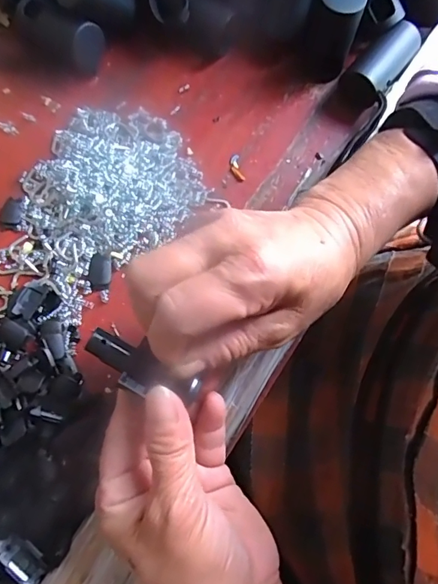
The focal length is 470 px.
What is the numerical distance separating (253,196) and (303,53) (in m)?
0.127

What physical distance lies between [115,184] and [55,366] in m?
0.125

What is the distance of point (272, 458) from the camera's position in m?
0.325

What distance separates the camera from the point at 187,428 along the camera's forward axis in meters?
0.194

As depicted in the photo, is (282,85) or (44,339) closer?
(44,339)

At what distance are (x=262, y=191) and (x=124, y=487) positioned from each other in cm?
21.1

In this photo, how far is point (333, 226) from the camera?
0.709ft

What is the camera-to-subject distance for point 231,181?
1.080 feet

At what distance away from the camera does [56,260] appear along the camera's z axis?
30.1cm

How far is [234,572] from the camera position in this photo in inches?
7.25

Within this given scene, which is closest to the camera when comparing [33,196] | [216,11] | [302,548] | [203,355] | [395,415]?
[203,355]

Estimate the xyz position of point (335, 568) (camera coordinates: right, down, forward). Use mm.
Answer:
(68, 160, 270)

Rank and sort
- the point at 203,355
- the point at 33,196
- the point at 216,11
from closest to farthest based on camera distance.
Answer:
the point at 203,355 < the point at 33,196 < the point at 216,11

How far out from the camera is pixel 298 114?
1.148 feet

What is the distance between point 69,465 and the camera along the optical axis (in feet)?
0.877

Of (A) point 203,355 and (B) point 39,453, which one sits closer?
(A) point 203,355

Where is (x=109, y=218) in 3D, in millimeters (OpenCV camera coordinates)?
(-72, -49, 308)

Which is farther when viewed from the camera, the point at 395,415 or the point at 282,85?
the point at 282,85

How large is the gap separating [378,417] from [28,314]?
0.218m

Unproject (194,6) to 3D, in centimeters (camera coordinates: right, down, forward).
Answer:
(-1.8, -21.3, 35.0)

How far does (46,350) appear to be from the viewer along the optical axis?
0.276m

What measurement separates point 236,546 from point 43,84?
0.331 m

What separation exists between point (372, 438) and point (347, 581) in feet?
0.267
